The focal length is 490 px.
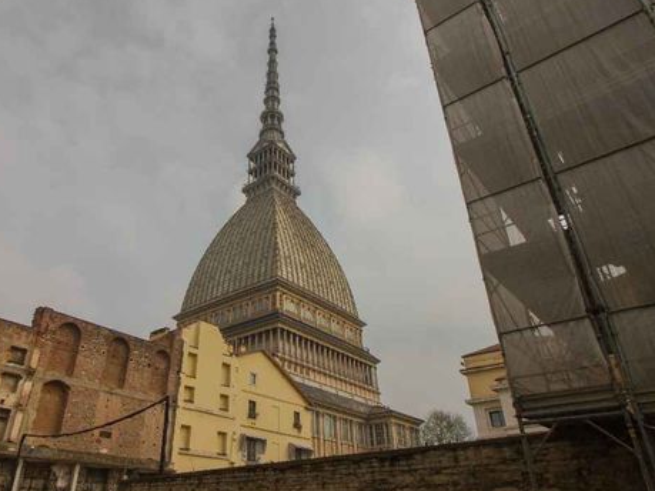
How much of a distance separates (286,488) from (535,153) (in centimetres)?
984

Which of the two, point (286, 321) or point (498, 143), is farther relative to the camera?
point (286, 321)

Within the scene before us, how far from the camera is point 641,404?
28.3ft

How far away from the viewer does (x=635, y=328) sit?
942 centimetres

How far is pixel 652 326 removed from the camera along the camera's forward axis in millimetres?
9294

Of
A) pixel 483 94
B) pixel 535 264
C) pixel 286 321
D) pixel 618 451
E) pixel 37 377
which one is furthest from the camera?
pixel 286 321

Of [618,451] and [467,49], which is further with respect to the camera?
[467,49]

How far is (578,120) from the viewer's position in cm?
1158

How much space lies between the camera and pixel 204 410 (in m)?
32.5

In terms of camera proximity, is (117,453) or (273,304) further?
(273,304)

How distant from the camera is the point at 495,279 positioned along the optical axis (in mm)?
11119

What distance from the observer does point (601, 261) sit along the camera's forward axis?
33.7 feet

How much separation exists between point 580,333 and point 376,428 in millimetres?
50271

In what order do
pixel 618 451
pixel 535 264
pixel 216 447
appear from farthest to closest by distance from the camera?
1. pixel 216 447
2. pixel 535 264
3. pixel 618 451

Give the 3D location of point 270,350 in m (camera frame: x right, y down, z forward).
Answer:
(-7.56, 13.18, 61.73)

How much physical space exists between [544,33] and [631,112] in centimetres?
343

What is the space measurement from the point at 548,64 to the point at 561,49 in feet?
1.63

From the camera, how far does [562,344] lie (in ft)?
32.0

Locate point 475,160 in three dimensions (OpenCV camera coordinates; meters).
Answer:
(3.66, -2.18, 12.74)

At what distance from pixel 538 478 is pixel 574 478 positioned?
0.55m

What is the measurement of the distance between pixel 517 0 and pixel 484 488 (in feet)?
40.2

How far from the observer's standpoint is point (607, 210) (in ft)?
34.6

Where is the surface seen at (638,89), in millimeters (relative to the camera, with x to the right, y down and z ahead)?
(6500, -3351, 11059)
